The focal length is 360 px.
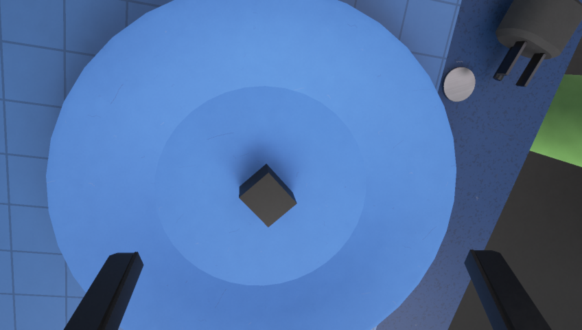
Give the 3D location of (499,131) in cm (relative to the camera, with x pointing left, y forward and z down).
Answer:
(-12.2, 21.0, -2.0)

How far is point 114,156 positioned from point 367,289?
15.6 cm

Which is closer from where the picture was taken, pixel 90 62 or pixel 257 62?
pixel 90 62

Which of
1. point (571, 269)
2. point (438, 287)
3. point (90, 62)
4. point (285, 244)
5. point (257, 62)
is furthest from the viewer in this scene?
point (571, 269)

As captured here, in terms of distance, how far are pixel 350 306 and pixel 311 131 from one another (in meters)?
0.106

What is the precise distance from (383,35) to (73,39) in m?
0.144

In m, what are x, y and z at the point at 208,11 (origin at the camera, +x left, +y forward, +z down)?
(0.035, 0.154, -0.066)

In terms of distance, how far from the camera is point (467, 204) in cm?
22.1

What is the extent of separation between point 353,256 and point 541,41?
0.477ft

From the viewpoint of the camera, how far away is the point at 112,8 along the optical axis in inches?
6.52

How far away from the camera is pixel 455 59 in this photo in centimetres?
19.4

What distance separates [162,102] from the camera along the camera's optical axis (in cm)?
17.1

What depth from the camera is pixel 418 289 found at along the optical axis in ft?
0.769

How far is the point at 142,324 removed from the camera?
0.630ft

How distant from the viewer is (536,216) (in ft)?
3.808

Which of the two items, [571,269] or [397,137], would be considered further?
[571,269]

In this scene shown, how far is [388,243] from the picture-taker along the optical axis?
0.678 ft
